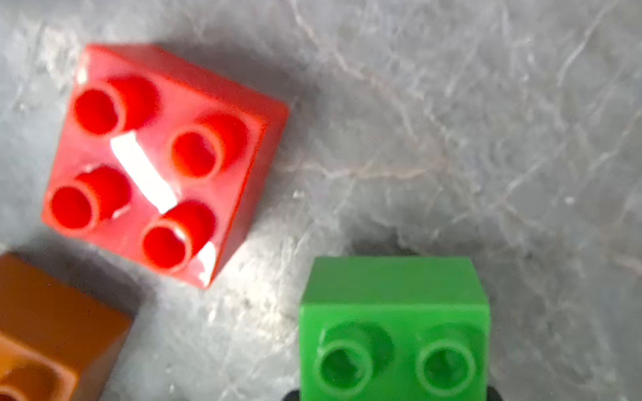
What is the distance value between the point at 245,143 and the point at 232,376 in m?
0.06

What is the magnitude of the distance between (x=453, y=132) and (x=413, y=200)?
1.6 centimetres

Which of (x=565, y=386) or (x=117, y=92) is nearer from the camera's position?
(x=117, y=92)

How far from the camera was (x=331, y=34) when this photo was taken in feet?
0.30

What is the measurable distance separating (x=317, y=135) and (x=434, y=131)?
0.02 m

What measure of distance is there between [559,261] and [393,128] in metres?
0.05

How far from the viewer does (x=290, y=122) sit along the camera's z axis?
0.10m

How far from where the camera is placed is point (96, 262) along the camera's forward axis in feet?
0.37

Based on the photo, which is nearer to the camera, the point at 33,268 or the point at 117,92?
the point at 117,92

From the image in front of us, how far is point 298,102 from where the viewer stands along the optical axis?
95mm

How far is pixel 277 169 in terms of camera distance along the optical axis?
0.329 feet

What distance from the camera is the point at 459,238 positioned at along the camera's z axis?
0.321 ft

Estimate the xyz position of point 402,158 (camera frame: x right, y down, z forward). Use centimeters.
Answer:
(1.7, -0.9, 9.5)

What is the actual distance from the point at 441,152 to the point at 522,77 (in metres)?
0.02

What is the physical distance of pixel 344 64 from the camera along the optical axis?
9.1 centimetres

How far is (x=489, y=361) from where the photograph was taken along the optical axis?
0.346ft

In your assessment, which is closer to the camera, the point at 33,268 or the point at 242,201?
the point at 242,201

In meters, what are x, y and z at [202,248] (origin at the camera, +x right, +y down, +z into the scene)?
(-0.020, 0.007, 0.085)

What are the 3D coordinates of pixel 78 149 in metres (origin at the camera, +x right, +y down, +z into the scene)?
(-0.041, -0.009, 0.085)

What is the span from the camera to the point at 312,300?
0.267ft
